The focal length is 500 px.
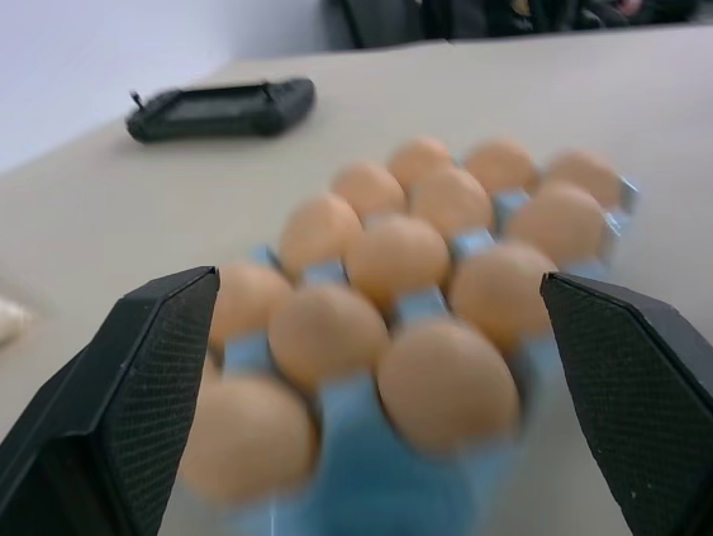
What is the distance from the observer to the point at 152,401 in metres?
0.069

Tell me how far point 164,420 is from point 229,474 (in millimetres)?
70

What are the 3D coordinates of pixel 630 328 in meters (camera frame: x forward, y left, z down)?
(0.074, -0.040, 0.009)

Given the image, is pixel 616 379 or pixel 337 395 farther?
pixel 337 395

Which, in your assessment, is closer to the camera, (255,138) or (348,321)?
(348,321)

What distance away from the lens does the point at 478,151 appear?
0.267m

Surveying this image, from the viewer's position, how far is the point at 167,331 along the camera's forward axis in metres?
0.075

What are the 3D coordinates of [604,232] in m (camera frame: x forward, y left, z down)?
(0.206, -0.101, -0.015)

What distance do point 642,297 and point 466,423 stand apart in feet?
0.231

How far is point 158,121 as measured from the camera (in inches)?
21.40

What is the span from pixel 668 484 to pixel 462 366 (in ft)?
0.248

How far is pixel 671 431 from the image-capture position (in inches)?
2.61

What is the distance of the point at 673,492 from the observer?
0.066m

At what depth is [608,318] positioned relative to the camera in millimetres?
80

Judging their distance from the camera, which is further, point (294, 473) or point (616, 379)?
point (294, 473)

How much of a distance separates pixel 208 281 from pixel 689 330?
81 millimetres

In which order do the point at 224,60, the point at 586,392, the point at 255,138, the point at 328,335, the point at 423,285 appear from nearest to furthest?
the point at 586,392
the point at 328,335
the point at 423,285
the point at 255,138
the point at 224,60

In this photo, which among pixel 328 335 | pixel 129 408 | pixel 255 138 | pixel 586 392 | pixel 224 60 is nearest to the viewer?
pixel 129 408

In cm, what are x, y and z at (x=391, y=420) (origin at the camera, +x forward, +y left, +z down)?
(14.2, -1.0, 4.3)

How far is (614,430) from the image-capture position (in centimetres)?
7.8

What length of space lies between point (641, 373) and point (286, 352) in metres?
0.111

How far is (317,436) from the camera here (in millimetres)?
150
